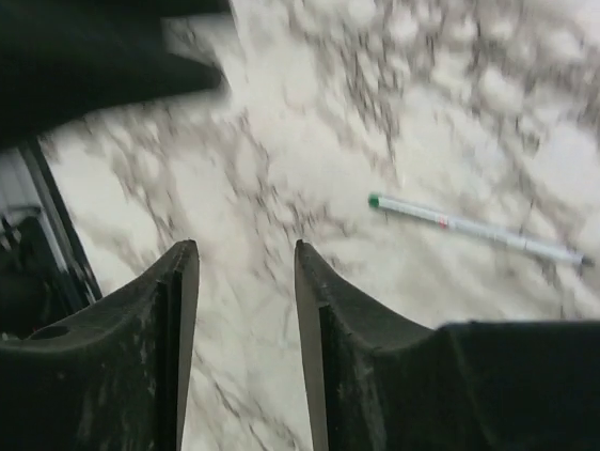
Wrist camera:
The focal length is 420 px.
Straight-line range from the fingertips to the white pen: 7.6 inches.
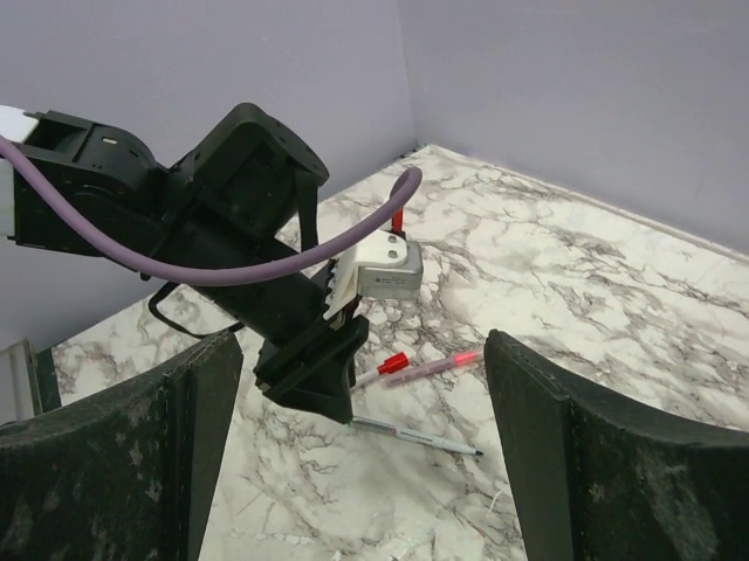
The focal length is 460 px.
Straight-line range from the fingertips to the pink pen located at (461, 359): 13.6 inches.
